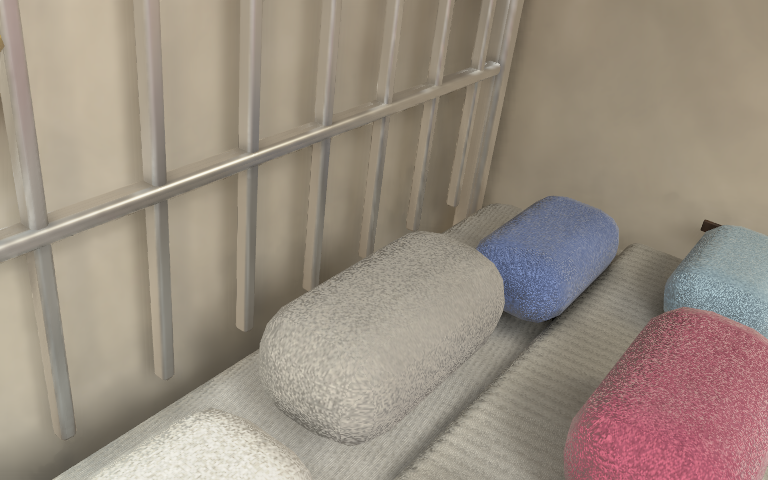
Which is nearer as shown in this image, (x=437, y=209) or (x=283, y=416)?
(x=283, y=416)

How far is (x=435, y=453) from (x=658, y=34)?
1281 millimetres

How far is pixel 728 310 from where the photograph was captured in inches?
49.04

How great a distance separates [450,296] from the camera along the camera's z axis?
3.379 feet

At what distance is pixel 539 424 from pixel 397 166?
850 mm

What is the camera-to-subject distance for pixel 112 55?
1024mm

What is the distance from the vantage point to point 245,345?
155.8 centimetres

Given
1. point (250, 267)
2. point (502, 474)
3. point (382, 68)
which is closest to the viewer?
point (502, 474)

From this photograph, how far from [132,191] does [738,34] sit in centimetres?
142.8

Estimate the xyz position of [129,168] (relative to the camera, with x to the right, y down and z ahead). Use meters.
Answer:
(-0.391, -0.110, 1.125)

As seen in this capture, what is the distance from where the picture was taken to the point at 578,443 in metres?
0.88

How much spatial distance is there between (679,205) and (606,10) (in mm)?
541

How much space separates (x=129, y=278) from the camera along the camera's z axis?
121.3 centimetres

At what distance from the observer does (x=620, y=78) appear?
75.05 inches

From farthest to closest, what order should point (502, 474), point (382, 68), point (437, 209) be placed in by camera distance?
point (437, 209), point (382, 68), point (502, 474)

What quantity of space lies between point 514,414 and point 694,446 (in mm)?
329

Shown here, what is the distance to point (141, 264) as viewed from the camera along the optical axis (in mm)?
1223

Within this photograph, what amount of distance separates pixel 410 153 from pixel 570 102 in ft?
1.69

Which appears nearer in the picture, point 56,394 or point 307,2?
point 56,394

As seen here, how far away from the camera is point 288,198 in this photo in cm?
148.0

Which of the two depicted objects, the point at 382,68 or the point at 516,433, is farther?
the point at 382,68

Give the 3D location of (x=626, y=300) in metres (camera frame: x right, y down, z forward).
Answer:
(0.470, 0.117, 1.421)

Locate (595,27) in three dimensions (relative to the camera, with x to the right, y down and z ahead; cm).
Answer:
(54.8, -55.1, 189.9)
